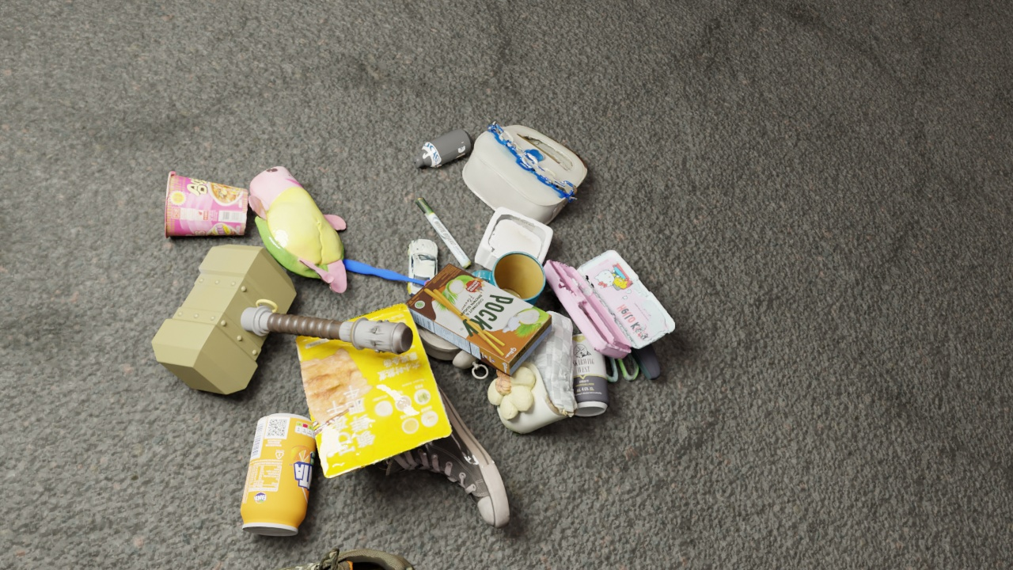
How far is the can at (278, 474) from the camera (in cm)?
93.0
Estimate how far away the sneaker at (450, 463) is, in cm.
97.6
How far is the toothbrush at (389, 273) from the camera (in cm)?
111.2
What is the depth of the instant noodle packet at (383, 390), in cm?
95.0
